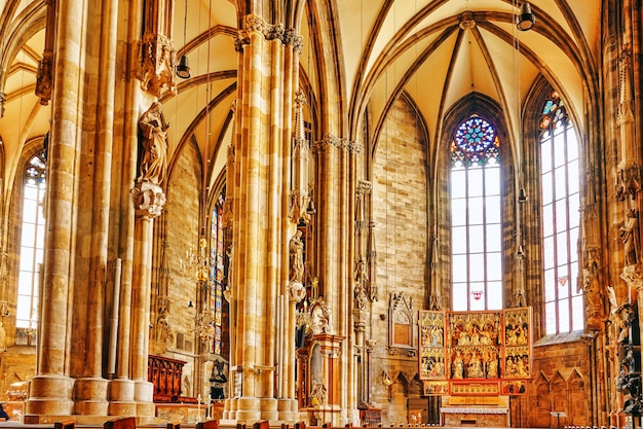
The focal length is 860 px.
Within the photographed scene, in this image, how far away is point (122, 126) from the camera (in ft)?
38.1

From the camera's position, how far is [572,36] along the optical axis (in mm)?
28609

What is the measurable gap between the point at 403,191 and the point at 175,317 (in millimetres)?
10465

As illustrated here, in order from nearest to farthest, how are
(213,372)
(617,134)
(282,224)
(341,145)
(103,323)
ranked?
(103,323) < (282,224) < (617,134) < (341,145) < (213,372)

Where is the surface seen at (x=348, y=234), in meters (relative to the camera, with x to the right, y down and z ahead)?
(0.90, 0.65, 28.61)

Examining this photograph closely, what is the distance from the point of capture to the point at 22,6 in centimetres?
2367

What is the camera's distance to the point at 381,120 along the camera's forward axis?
1328 inches

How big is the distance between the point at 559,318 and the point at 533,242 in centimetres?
318

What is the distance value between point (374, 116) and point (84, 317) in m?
24.2

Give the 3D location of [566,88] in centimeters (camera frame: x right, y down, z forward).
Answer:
(883, -452, 3112)

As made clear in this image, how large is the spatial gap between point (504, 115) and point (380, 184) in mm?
5733

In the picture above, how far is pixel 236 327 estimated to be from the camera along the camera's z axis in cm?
1930

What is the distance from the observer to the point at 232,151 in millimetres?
20750

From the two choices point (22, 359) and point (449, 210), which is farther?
point (449, 210)

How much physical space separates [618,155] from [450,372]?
34.9 feet

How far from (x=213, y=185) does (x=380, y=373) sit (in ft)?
36.6

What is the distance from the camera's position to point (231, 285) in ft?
65.4

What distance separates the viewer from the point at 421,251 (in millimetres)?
35281

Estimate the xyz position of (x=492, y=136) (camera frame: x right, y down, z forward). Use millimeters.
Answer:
(7180, -3277, 36250)

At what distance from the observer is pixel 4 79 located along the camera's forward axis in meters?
22.6

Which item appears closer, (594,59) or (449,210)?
(594,59)

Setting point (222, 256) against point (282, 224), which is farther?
point (222, 256)

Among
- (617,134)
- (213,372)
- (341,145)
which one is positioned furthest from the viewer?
(213,372)
